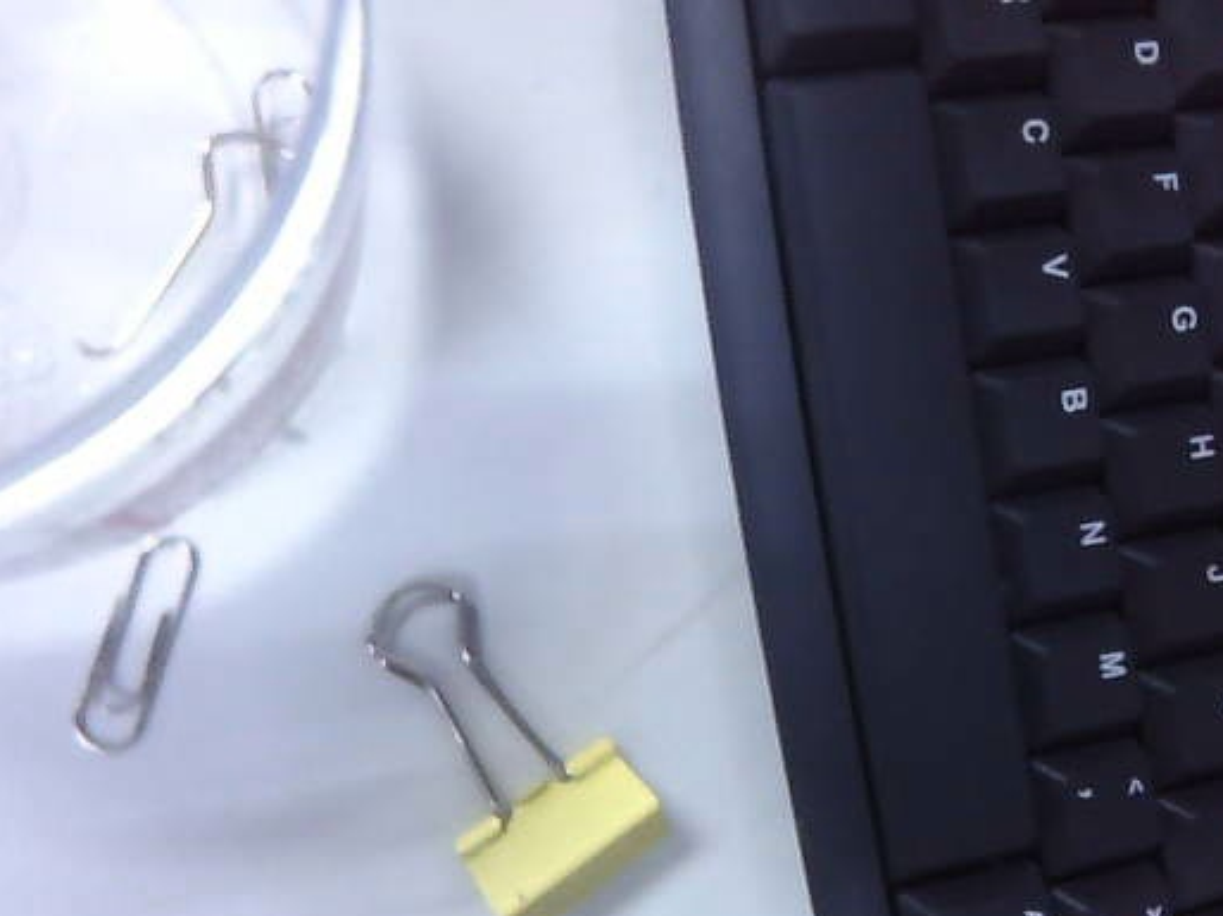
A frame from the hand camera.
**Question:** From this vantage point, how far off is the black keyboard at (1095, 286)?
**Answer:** 15.8 centimetres.

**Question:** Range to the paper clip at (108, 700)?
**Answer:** 13.8 centimetres.

